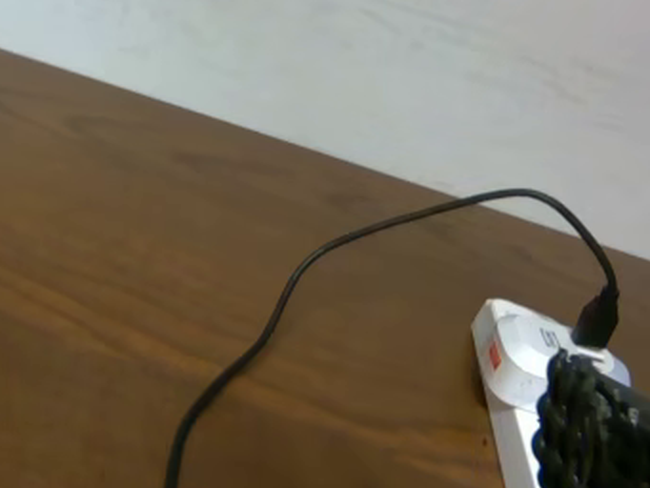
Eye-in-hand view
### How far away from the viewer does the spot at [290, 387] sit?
The camera is 33.5 cm from the spot at [290, 387].

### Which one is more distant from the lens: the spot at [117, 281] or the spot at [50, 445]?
Farther: the spot at [117, 281]

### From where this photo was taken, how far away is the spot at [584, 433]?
Its depth is about 9.6 cm.

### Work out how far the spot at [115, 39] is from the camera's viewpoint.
Estimated at 57.7 cm.

